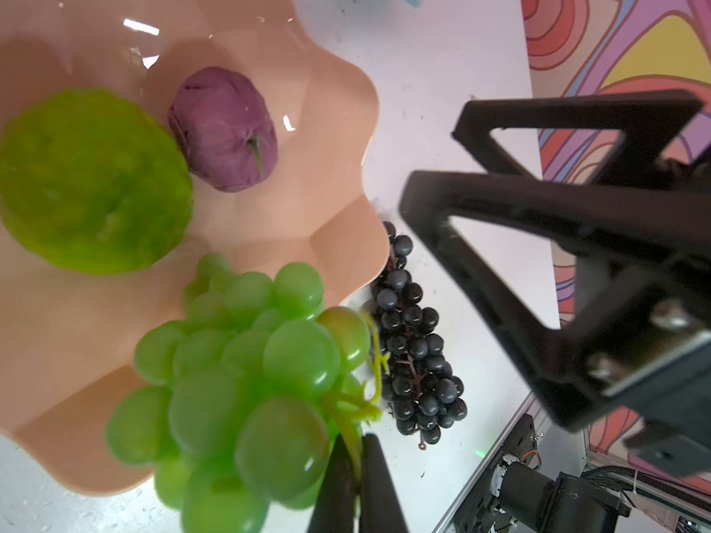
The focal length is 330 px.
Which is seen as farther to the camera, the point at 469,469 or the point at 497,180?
the point at 469,469

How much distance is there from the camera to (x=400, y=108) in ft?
1.05

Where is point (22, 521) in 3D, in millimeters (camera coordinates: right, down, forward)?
(-173, 124, 172)

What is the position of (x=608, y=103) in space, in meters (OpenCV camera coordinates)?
(0.092, -0.055, 0.122)

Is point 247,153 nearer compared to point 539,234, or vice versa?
point 539,234

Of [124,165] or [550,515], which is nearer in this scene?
[124,165]

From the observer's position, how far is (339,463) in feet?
0.26

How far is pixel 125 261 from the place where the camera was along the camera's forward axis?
0.485ft

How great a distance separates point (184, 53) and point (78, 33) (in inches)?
1.83

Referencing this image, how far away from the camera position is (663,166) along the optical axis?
0.417 feet

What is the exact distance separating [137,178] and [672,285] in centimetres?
17.0

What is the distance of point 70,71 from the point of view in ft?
0.52

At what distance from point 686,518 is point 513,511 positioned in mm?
431

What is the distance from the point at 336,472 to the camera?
7.7 cm

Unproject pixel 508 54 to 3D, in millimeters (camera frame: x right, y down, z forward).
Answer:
(198, -256, 433)

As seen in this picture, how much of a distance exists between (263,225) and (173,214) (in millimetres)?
78

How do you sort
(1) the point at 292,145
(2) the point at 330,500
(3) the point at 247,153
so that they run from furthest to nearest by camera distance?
(1) the point at 292,145, (3) the point at 247,153, (2) the point at 330,500

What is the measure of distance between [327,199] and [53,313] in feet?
0.52

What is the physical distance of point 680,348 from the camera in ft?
0.23

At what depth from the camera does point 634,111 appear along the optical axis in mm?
120

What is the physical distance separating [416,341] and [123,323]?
0.693 feet

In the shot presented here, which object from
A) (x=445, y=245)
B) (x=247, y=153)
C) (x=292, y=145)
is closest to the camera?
(x=445, y=245)

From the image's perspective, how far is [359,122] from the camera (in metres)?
0.22
